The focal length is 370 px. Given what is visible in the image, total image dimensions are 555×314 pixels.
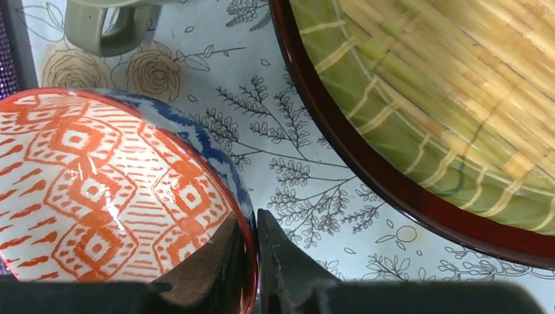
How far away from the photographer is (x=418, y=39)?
105 millimetres

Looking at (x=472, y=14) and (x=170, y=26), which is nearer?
(x=472, y=14)

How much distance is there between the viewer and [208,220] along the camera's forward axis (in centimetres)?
15.2

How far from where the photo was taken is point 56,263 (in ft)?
0.492

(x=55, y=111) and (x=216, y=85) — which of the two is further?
(x=216, y=85)

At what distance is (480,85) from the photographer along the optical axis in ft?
0.352

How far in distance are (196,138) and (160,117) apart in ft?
0.040

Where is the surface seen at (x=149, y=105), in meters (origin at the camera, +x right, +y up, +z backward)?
(-0.040, 0.016, -0.113)

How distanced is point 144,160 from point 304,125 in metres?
0.071

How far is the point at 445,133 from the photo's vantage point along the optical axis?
0.109 m

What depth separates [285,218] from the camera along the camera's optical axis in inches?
7.21

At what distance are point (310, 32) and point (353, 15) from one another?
0.042 feet

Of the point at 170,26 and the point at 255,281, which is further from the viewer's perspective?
the point at 170,26

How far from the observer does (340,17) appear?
10.2 centimetres

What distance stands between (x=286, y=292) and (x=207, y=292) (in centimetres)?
1.5

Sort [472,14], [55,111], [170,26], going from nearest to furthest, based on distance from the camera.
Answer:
[472,14]
[55,111]
[170,26]

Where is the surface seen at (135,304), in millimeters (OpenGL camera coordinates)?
(-15, -16, -37)

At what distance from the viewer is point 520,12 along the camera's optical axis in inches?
4.09

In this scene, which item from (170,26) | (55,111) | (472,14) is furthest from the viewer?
(170,26)

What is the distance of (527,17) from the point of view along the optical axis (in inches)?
4.10

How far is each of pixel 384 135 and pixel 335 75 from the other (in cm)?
2.2

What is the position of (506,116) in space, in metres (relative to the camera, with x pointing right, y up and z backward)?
(0.064, 0.011, -0.108)

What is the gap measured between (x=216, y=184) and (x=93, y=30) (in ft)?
0.219
